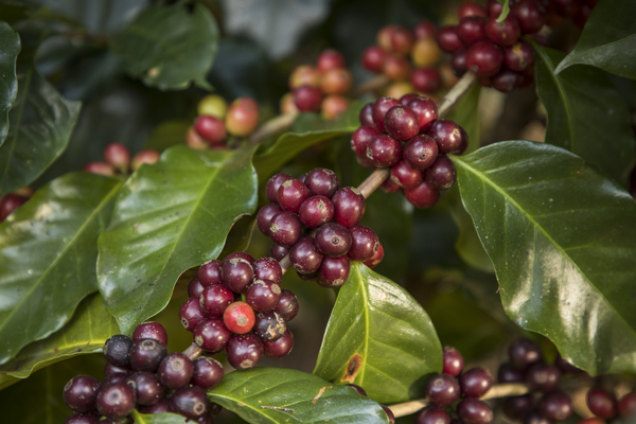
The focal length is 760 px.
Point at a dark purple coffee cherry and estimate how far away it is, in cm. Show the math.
Pixel: (349, 207)
Endpoints: (349, 187), (349, 227)
Apparent size = 227 - 187 = 40 px
True size ≈ 1.4 cm
Distance = focal length × true size / apparent size = 760 × 1.4 / 40 = 26.6 cm
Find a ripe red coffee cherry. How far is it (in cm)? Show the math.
Pixel: (484, 58)
Endpoints: (466, 59), (502, 57)
Apparent size = √((502 - 466)² + (59 - 57)²) = 36 px
True size ≈ 1.5 cm
Distance = focal length × true size / apparent size = 760 × 1.5 / 36 = 31.7 cm
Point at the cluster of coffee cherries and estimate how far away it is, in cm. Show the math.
Pixel: (318, 226)
Endpoints: (267, 181), (372, 267)
Apparent size = √((372 - 267)² + (267 - 181)²) = 136 px
True size ≈ 4.8 cm
Distance = focal length × true size / apparent size = 760 × 4.8 / 136 = 26.8 cm
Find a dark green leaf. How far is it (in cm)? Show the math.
Pixel: (170, 226)
Endpoints: (108, 308), (244, 149)
Apparent size = √((244 - 108)² + (308 - 149)²) = 209 px
True size ≈ 8.3 cm
Distance = focal length × true size / apparent size = 760 × 8.3 / 209 = 30.2 cm
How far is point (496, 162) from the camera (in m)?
0.292
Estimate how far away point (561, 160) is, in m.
0.284
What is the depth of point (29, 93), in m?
0.335
